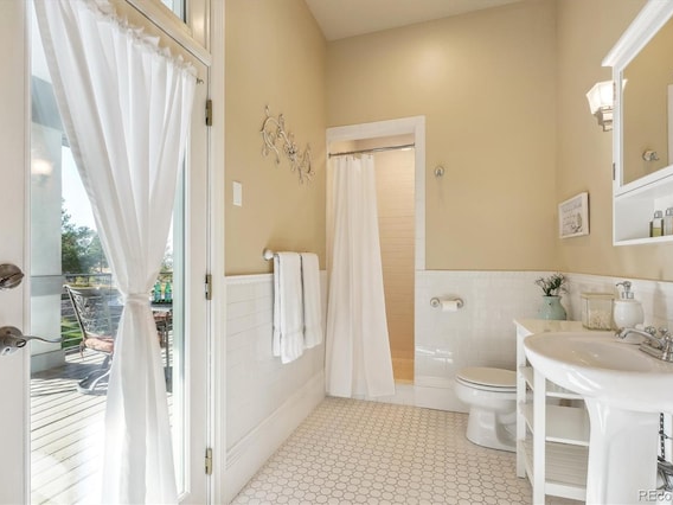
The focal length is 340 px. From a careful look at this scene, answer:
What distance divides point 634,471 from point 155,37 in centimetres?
204

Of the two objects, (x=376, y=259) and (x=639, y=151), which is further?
(x=376, y=259)

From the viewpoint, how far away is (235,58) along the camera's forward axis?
5.66 ft

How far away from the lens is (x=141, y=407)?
1076 millimetres

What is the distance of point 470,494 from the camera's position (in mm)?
1674

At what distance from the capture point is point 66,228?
1004mm

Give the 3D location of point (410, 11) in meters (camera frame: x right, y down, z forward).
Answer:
(0.56, -1.83, 2.61)

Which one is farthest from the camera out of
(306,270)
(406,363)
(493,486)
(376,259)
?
(406,363)

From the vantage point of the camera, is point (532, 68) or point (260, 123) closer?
point (260, 123)

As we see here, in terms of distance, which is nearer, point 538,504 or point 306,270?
point 538,504

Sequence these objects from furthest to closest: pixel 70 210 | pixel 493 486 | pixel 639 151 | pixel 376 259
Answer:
pixel 376 259, pixel 493 486, pixel 639 151, pixel 70 210

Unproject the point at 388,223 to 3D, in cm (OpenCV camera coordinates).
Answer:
(59, -33, 395)

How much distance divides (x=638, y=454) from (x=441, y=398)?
1748mm

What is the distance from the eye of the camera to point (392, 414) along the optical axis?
8.45ft

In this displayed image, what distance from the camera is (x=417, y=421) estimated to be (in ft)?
8.07

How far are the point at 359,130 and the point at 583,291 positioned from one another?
78.0 inches

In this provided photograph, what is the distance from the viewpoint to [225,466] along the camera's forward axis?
1.61 m

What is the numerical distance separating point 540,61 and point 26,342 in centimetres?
322

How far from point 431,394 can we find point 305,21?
9.82 feet

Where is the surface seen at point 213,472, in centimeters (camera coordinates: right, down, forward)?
(-55, 99, 154)

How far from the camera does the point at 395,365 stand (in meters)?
3.62

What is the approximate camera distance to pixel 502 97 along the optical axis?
256 centimetres

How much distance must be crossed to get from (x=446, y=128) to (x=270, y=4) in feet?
4.90
